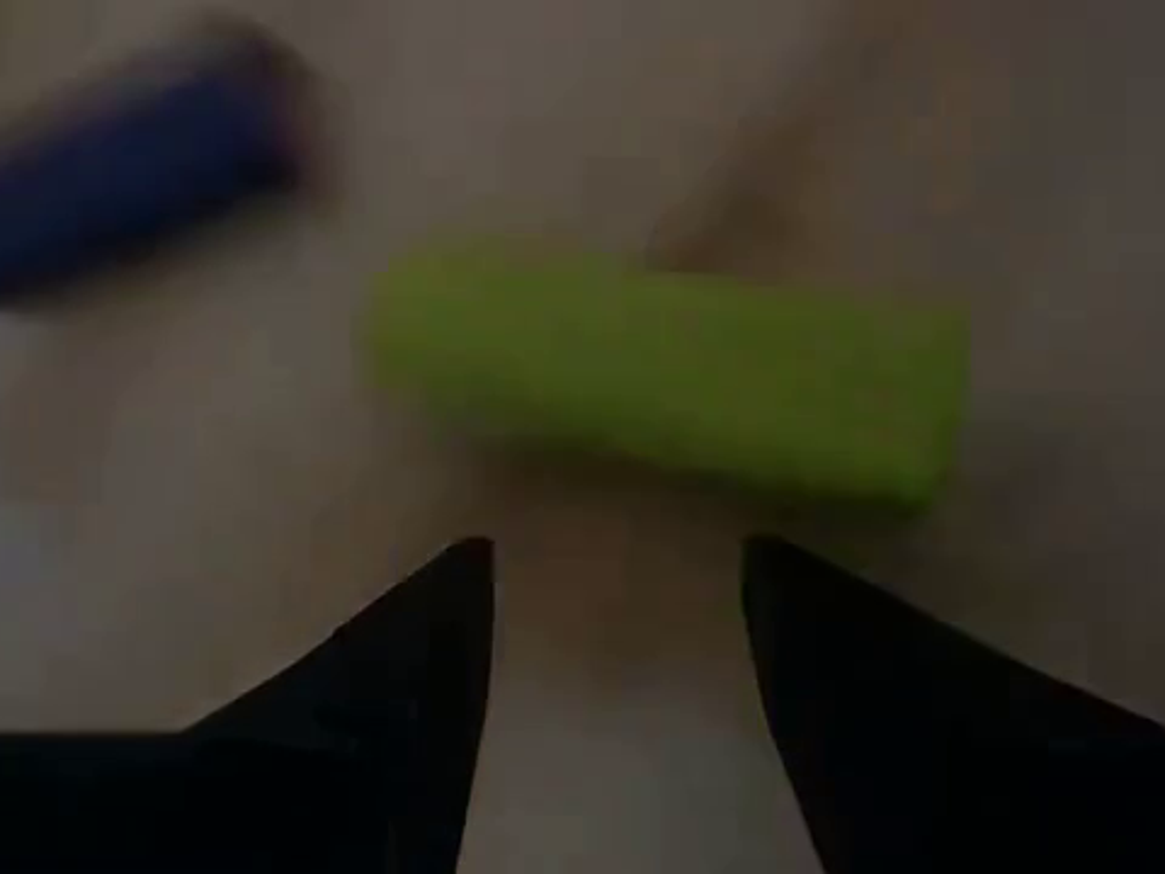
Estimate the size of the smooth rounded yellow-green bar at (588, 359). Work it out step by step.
Physical span ≈ 7.8 cm
Edges: (366, 327), (961, 415)
Span in pixels = √((961 − 366)² + (415 − 327)²) = 601 px
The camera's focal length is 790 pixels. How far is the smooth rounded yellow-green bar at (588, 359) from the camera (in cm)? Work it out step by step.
Depth = focal length × physical span ÷ span in pixels = 790 × 7.8 ÷ 601 = 10.3 cm
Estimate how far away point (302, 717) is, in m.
0.061
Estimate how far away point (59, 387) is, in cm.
14.8
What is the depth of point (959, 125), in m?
0.107
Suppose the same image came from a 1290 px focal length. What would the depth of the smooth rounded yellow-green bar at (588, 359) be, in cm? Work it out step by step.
Depth = focal length × physical span ÷ span in pixels = 1290 × 7.8 ÷ 601 = 16.7 cm
